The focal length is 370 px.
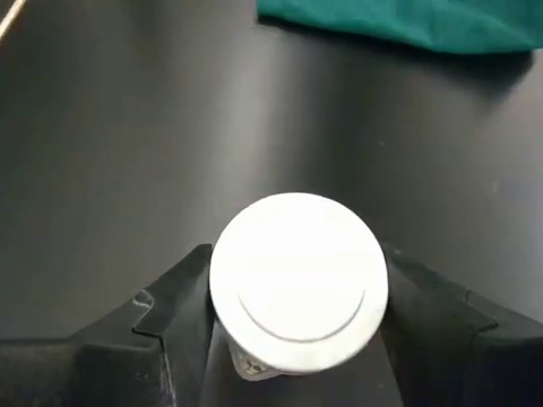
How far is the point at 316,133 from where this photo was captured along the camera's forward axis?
24.6 cm

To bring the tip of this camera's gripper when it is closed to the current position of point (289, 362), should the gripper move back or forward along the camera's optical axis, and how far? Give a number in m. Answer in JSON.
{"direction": "back", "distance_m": 0.027}

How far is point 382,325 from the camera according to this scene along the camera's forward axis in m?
0.093

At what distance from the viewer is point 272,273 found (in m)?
0.090

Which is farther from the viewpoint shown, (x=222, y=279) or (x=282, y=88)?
(x=282, y=88)

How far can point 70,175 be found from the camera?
21.4 centimetres

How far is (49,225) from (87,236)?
0.89 inches

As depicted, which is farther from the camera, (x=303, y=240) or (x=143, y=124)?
(x=143, y=124)

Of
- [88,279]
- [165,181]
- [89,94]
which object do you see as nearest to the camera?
[88,279]

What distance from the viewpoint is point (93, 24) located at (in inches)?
10.58

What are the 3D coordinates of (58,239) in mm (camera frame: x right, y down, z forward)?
(-116, 19, 197)

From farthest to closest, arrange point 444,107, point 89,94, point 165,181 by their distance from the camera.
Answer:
1. point 444,107
2. point 89,94
3. point 165,181

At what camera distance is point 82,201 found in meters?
0.208

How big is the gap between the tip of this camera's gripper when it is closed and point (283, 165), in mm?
130

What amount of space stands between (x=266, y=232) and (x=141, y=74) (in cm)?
20.6

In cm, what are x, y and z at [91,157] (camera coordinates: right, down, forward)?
(-10.9, -2.8, 22.0)

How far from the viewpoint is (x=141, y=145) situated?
0.228 metres

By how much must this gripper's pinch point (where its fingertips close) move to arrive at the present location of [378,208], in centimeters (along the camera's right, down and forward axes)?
(5.6, -1.5, 11.6)

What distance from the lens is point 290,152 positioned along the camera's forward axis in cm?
23.7

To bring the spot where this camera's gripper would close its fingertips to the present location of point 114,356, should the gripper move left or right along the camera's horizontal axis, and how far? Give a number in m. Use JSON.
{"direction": "left", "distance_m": 0.028}

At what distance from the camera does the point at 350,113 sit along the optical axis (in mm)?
257

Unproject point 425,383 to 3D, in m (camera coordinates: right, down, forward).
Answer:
(0.031, 0.037, 0.075)

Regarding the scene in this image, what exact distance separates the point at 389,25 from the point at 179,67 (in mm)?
163

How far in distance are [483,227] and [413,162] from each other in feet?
0.192

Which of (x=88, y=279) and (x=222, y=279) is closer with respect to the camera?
(x=222, y=279)

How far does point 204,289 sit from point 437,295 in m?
0.049

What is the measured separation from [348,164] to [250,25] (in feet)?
0.460
